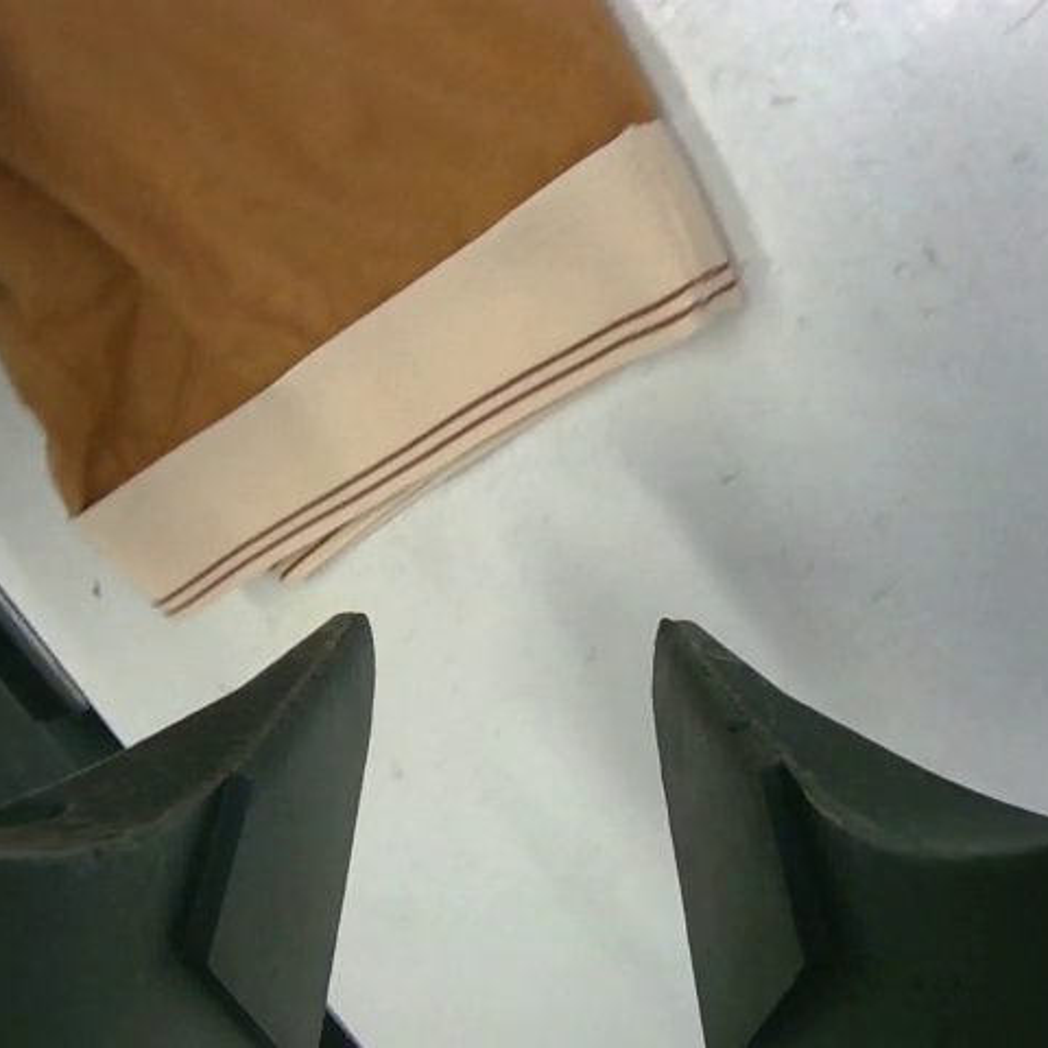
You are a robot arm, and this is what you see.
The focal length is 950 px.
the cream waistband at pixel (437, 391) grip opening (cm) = 4.0
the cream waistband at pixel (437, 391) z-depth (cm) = 21.2
